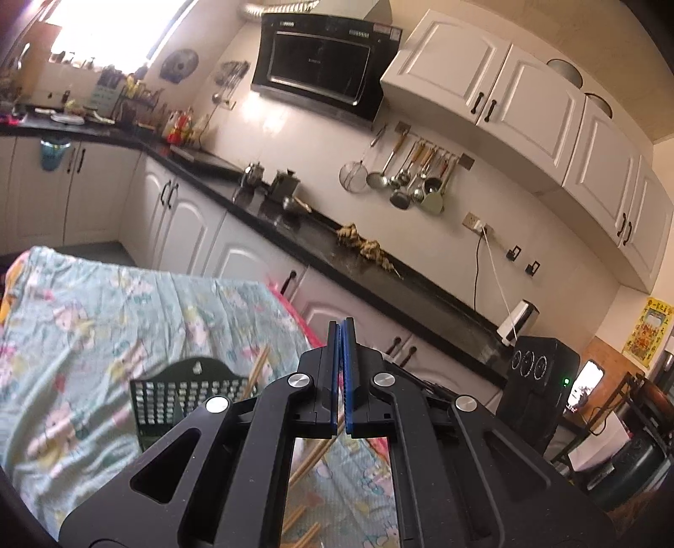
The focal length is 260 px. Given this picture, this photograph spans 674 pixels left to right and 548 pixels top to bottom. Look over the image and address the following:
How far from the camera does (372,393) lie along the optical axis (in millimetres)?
77

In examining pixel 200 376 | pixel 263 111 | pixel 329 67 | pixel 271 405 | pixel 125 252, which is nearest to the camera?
pixel 271 405

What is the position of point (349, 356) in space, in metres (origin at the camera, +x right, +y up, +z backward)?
(0.005, -0.033, -0.095)

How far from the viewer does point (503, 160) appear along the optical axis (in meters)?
0.94

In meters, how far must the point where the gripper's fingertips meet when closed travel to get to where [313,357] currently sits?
0.04

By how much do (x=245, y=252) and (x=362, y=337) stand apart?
1.643 feet

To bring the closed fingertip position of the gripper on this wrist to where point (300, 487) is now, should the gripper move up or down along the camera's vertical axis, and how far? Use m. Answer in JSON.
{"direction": "down", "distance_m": 0.300}

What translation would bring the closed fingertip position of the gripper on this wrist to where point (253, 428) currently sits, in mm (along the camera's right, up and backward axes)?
(-22, -7, 74)

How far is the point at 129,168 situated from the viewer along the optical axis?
1.03m

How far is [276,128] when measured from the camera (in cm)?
138.1

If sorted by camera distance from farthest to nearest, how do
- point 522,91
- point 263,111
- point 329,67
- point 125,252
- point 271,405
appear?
point 263,111
point 125,252
point 329,67
point 522,91
point 271,405

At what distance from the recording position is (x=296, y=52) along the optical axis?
106.4 cm

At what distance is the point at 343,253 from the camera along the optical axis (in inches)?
40.94

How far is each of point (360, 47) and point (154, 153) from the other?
3.779 feet

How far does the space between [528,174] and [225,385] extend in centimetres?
128.9

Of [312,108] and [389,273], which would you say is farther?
[312,108]

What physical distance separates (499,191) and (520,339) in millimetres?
1191

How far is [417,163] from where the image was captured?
1176 mm

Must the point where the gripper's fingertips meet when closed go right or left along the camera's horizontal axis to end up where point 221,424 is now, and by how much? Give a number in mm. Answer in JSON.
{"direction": "left", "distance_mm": 31}

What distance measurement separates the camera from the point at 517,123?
2.437ft

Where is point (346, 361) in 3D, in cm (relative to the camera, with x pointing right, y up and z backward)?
(0.4, -3.5, -9.3)

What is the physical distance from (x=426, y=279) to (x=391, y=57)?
1.10 m

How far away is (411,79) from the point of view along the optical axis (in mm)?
846

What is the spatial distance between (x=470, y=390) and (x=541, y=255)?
2.784ft

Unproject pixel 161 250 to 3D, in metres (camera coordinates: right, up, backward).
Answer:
(-0.856, 0.089, -1.065)

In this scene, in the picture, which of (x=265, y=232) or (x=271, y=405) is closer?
(x=271, y=405)

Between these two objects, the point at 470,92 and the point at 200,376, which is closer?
the point at 200,376
